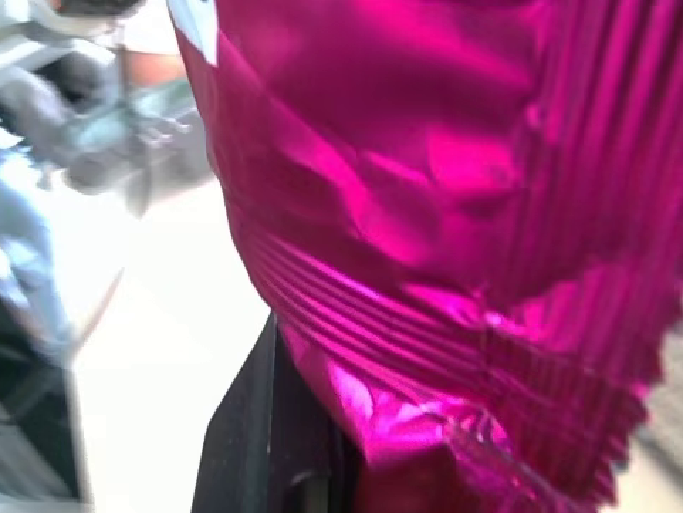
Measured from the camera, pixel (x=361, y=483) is 2.4in away.
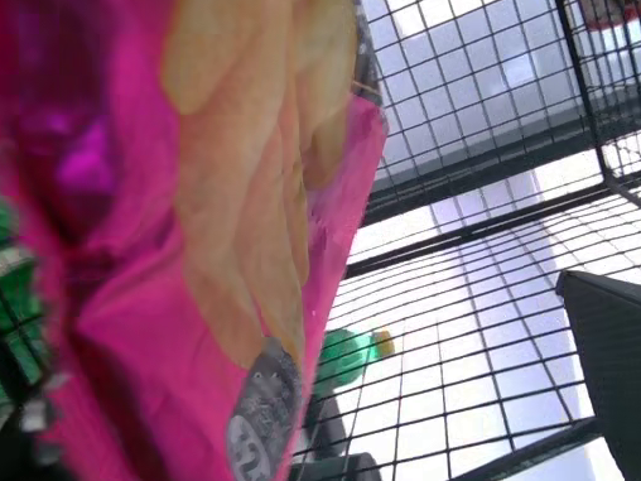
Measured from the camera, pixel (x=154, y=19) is 2.4in away.
